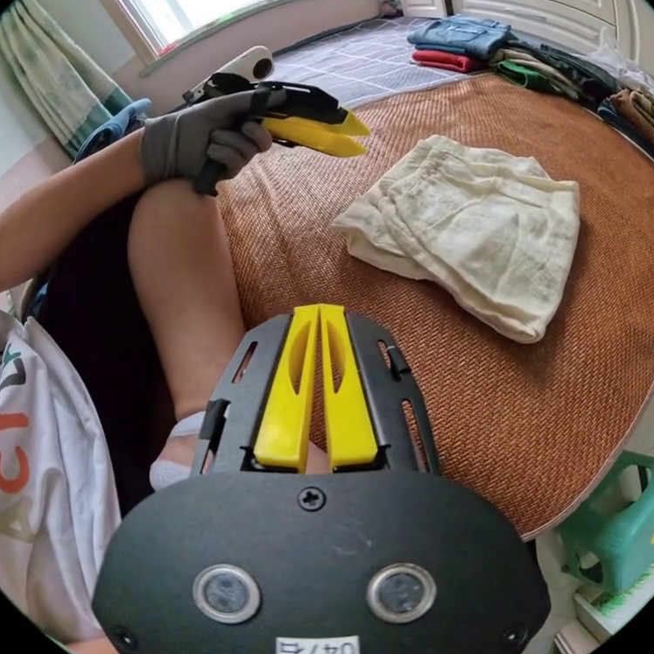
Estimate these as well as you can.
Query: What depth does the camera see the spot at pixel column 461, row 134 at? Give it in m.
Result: 0.284 m
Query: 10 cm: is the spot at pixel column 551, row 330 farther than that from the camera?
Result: yes
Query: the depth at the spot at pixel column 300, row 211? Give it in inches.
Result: 11.7 in
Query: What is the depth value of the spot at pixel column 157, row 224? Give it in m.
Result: 0.214 m
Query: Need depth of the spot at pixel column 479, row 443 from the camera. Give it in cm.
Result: 15.1 cm
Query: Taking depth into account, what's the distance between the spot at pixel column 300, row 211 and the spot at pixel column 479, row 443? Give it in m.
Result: 0.315 m
